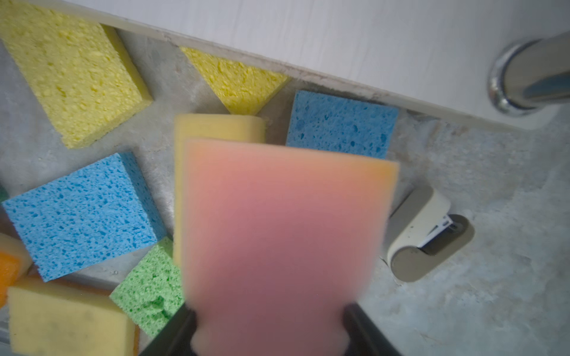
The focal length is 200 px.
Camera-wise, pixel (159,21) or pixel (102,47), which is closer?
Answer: Looking at pixel (159,21) and pixel (102,47), the camera sits closer to pixel (159,21).
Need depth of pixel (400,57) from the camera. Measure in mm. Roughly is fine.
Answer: Pixel (400,57) is at a depth of 97 mm.
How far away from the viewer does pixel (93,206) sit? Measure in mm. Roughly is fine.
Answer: Pixel (93,206) sits 169 mm from the camera.
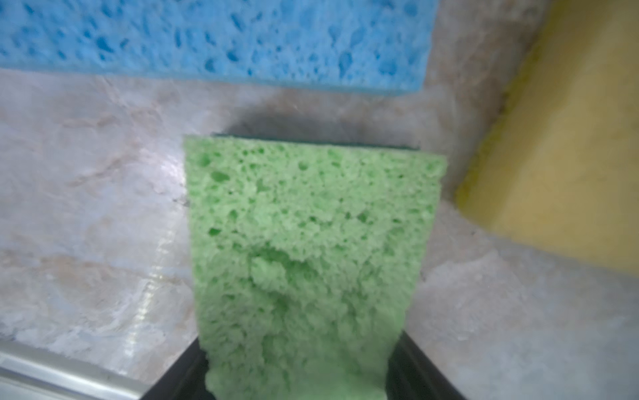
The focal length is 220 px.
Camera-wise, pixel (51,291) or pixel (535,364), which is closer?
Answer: Looking at pixel (51,291) and pixel (535,364), the camera sits closer to pixel (51,291).
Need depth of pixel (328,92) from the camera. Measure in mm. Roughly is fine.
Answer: Pixel (328,92) is at a depth of 74 mm.
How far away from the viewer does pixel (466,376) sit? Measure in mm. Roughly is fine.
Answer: Pixel (466,376) sits 118 mm from the camera.
